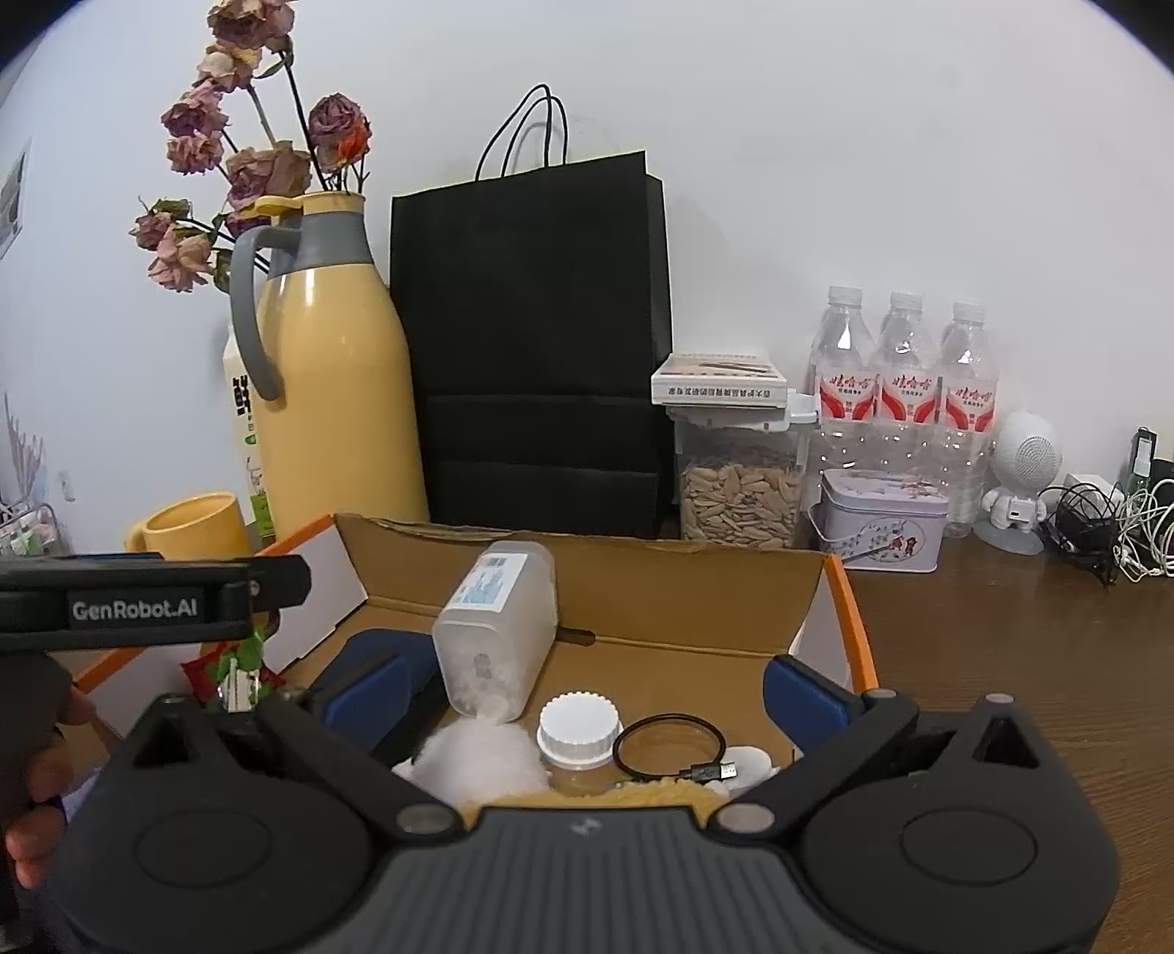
| nearest to cam (the rose at x=279, y=170|the white bottle at x=968, y=362) | The rose. |
| required jaw opening for the white cap at x=580, y=726 | 3.5 centimeters. |
| viewer distance to the cardboard box at x=662, y=624 | 31.2 centimeters. |
